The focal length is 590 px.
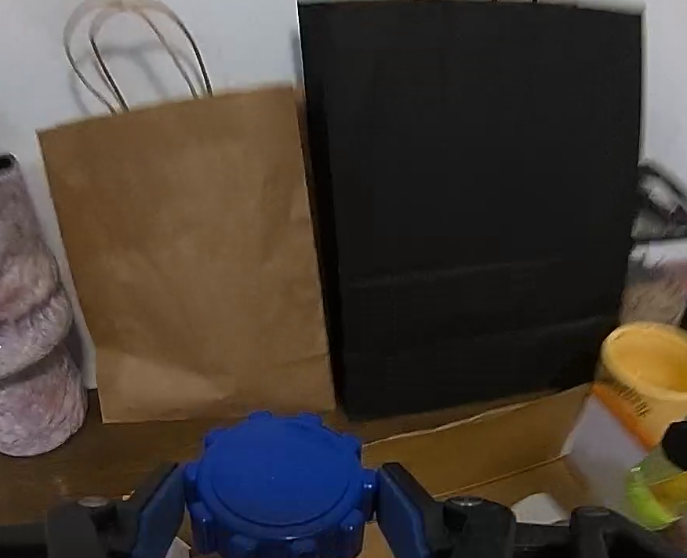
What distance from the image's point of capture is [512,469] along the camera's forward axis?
409 millimetres

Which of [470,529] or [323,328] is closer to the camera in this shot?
[470,529]

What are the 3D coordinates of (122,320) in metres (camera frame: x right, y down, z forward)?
(-0.184, 0.033, 0.465)

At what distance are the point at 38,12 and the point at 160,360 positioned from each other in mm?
312

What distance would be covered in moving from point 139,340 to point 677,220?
1.600 ft

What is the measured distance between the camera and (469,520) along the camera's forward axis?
0.099 metres

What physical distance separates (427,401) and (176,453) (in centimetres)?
21.4

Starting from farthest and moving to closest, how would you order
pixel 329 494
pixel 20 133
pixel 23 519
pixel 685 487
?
pixel 20 133 > pixel 23 519 > pixel 685 487 > pixel 329 494

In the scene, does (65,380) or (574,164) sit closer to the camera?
(574,164)

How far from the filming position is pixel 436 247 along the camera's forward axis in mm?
429

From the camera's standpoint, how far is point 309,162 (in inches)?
17.46

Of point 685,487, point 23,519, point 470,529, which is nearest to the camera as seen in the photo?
point 470,529

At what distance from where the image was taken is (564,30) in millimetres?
372

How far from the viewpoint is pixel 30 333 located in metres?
0.401

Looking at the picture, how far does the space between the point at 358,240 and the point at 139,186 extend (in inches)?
6.67

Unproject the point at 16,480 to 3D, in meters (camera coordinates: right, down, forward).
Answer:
(-0.274, 0.167, 0.419)

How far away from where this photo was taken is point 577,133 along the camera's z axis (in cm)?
40.6

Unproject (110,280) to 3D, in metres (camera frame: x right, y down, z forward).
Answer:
(-0.188, 0.000, 0.451)

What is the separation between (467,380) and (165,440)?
261 millimetres

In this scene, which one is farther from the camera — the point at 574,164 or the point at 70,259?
the point at 70,259

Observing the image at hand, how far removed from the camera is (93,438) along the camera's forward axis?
1.533 ft

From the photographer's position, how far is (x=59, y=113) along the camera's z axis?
430 mm

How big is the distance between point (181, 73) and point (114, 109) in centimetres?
6.3
